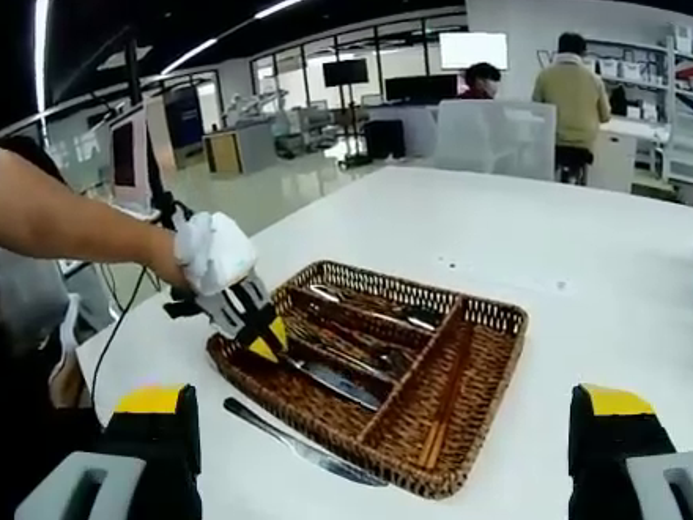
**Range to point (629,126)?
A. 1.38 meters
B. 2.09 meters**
B.

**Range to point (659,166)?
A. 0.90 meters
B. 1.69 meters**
B.

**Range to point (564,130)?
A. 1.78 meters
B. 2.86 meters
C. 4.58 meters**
A.

